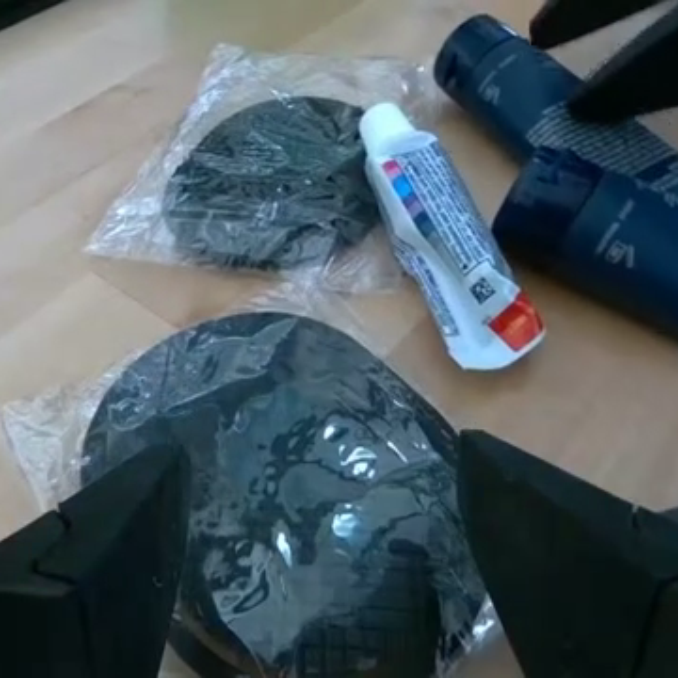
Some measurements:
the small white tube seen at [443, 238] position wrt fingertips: Right: 35 mm, up: 29 mm, forward: 56 mm
